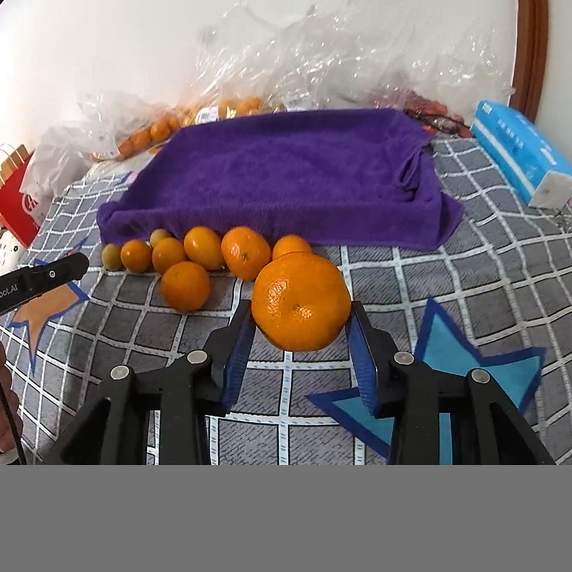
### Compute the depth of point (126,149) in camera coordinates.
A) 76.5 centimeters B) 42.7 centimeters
B

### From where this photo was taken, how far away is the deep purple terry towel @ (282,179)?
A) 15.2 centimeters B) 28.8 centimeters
B

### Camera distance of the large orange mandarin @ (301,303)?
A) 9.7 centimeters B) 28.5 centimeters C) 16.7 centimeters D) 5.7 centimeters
A

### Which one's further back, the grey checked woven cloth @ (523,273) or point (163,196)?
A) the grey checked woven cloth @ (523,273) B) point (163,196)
B

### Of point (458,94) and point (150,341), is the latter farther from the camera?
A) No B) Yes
A

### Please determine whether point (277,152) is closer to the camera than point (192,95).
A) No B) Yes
B

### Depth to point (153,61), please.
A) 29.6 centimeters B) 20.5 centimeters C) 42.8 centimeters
C

